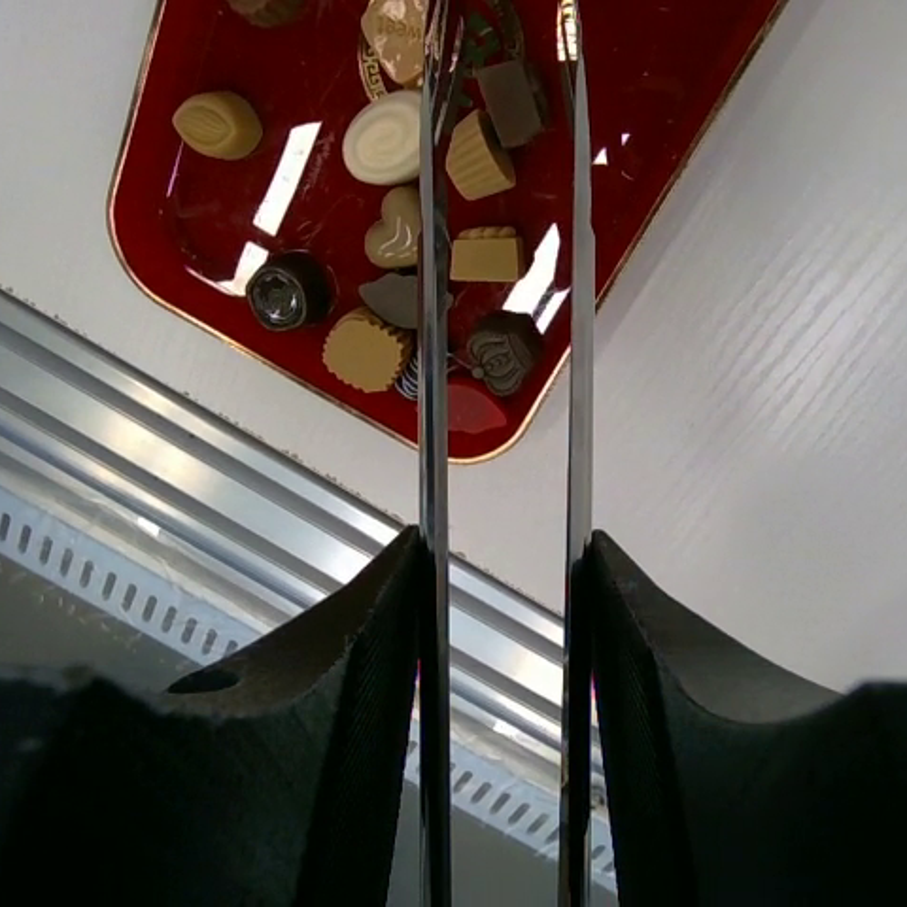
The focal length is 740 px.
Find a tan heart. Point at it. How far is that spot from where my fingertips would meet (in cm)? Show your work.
Where the fingertips would meet: pixel (504, 542), depth ≈ 14.9 cm
Tan heart: pixel (392, 240), depth ≈ 25.3 cm
Ahead = object depth - fingertip depth = 25.3 - 14.9 = 10.4 cm
Right of the fingertips ≈ -4.1 cm
Down from the fingertips ≈ -9.1 cm
Total distance = √(ahead² + right² + down²) = √(10.4² + (-4.1)² + (-9.1)²) = 14.4 cm
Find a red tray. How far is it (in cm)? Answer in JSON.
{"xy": [664, 61], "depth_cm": 22.7}
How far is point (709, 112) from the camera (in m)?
0.215
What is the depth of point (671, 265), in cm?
25.3
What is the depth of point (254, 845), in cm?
5.5
